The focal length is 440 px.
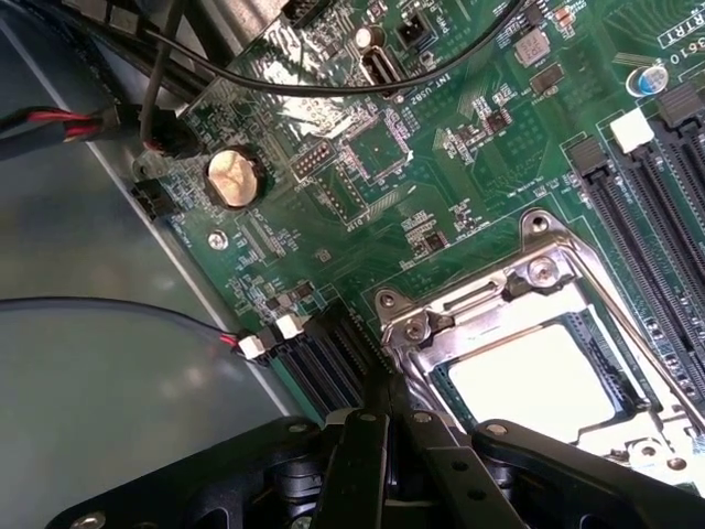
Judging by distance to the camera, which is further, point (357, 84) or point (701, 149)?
point (357, 84)

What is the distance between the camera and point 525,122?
12.4 centimetres

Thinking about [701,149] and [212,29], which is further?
[212,29]

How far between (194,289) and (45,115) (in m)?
0.08

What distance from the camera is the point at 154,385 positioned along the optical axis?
0.14 m

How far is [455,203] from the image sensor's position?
13.8 cm

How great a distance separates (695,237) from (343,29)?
11.7 centimetres

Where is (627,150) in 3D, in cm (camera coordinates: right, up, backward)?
(6.6, 2.9, -10.3)

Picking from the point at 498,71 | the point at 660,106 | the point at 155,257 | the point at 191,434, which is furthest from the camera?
the point at 155,257

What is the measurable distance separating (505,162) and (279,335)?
9.6cm

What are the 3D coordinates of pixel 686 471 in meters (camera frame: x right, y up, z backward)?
(0.113, -0.068, -0.144)

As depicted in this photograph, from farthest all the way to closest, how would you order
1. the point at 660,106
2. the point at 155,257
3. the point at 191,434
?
the point at 155,257 > the point at 191,434 > the point at 660,106

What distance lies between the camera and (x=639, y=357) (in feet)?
0.44

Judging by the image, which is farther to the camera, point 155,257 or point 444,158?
point 155,257

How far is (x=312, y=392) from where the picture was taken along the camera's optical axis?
17.9 centimetres

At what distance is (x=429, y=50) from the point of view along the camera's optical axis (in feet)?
0.41

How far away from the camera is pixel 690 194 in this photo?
0.11 m

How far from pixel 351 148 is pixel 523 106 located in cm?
5.3

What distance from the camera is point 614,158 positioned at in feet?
0.39

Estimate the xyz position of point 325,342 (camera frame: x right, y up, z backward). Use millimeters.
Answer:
(-10, -28, -167)

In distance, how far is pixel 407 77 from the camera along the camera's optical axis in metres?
0.13

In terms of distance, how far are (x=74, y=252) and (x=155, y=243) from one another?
33 millimetres

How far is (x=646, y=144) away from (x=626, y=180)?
1.5cm
